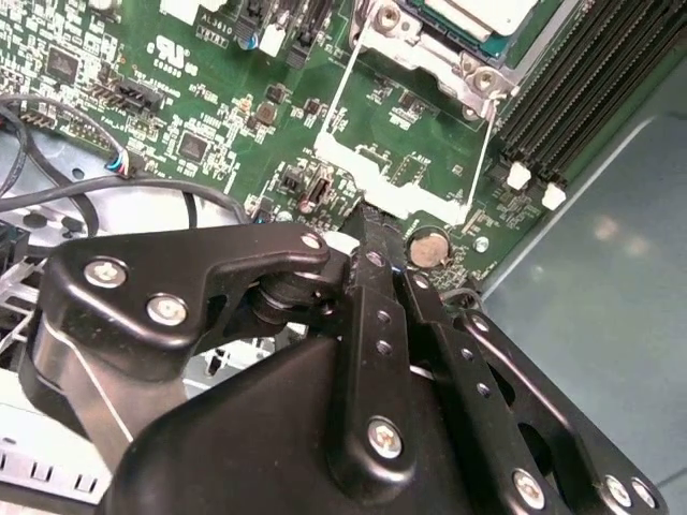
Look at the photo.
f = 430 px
The image puts the coin battery at (429, 250) at a depth of 8.4 inches.
As for pixel (672, 305) and the cpu cover at (413, 37), the farther away is the cpu cover at (413, 37).
From where the picture was taken, pixel (26, 484) is about 7.5 inches away.
Pixel (684, 403) and pixel (214, 326) differ in depth, and the closer of them is pixel (214, 326).
